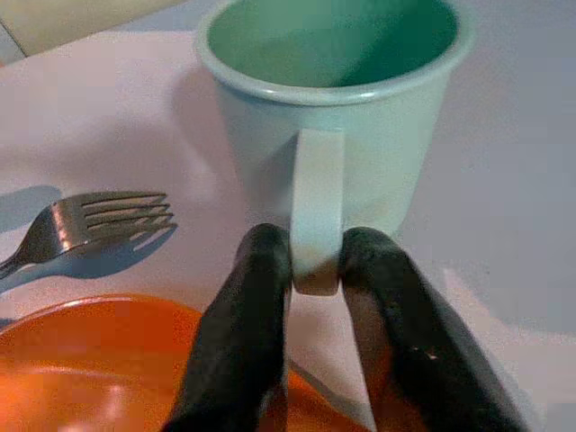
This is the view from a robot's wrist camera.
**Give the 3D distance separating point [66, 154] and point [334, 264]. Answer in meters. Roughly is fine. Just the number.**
0.16

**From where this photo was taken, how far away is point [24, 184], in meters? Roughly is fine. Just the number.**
0.18

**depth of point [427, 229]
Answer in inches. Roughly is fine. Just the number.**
6

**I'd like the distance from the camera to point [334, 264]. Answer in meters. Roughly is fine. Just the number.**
0.09

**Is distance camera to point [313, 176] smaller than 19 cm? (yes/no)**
yes

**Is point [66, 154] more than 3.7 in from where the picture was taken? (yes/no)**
yes

